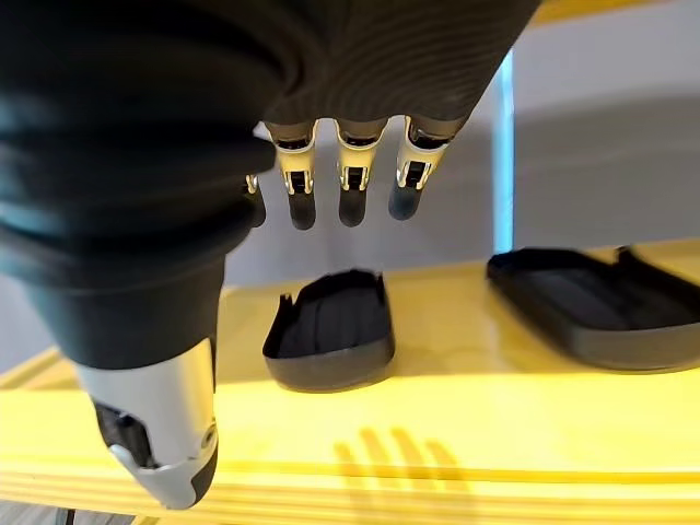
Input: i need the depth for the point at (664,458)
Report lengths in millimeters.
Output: 198 millimeters.
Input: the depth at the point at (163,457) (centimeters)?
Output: 7.8 centimeters.
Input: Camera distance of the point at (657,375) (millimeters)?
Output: 259 millimeters.
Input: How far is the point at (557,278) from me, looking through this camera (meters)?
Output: 0.419 meters.
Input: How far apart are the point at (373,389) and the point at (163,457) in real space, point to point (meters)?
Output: 0.256 meters.
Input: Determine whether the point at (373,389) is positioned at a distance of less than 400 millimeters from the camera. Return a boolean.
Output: True
